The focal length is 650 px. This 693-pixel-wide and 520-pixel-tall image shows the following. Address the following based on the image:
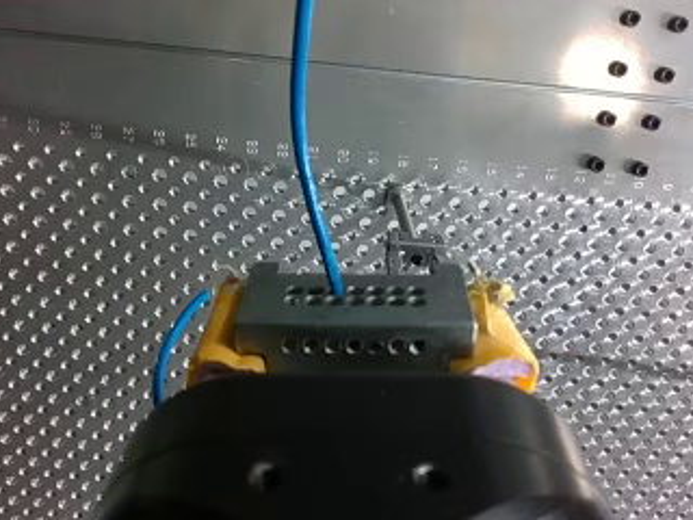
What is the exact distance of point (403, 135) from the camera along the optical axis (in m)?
0.449

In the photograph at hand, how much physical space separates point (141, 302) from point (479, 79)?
0.292 m

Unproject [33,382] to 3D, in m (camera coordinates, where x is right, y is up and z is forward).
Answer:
(-0.247, -0.097, 0.519)

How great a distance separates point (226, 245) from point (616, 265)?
0.286m

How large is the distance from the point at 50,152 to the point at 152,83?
0.290 ft

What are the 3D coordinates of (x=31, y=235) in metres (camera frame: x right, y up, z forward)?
(-0.227, 0.018, 0.477)

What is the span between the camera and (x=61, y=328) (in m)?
0.502

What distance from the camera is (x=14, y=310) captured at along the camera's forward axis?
49.8cm

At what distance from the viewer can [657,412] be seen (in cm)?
51.9

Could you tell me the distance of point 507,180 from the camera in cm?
45.8

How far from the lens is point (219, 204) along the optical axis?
46.8 cm

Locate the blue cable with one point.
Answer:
[302, 141]

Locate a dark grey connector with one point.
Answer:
(349,304)

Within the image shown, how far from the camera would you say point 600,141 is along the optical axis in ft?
1.467

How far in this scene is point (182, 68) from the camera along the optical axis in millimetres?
436

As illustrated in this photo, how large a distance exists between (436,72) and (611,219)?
16.4cm
